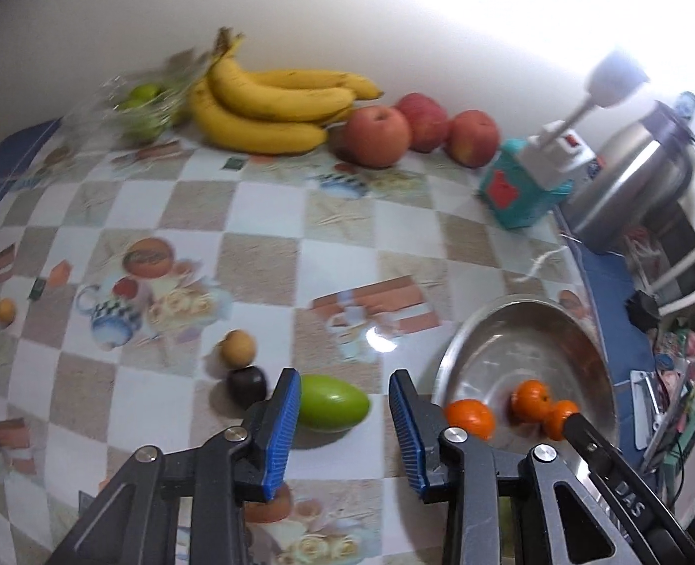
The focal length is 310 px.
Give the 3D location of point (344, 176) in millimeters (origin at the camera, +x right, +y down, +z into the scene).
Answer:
(-3, -111, 308)

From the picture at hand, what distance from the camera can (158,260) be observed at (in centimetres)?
22.2

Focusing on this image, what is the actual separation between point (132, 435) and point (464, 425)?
23.2 cm

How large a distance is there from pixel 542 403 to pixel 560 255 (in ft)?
0.749

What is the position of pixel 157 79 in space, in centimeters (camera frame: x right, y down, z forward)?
(-27.2, -29.9, 30.5)

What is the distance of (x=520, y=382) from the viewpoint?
0.775 ft

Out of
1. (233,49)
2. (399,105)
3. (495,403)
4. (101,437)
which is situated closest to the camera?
(101,437)

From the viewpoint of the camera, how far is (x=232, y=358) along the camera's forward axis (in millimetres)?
182

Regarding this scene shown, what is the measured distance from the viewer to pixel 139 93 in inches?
11.52

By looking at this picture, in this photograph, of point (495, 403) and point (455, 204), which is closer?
point (495, 403)

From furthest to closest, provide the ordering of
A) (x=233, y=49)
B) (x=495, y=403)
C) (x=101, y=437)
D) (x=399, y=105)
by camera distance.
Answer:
(x=399, y=105) → (x=233, y=49) → (x=495, y=403) → (x=101, y=437)

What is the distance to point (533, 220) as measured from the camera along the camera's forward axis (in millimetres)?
323

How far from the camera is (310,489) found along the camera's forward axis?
167 mm

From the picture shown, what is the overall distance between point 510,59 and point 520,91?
0.184ft

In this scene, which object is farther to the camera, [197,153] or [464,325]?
[197,153]

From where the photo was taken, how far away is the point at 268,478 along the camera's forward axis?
0.060m

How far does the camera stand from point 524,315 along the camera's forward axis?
245mm

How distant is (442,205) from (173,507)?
335 mm

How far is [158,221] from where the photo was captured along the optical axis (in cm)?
23.8

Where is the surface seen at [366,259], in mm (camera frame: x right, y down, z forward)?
(16, -19, 261)

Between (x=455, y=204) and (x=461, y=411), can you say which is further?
(x=455, y=204)

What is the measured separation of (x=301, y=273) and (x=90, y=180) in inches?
11.05
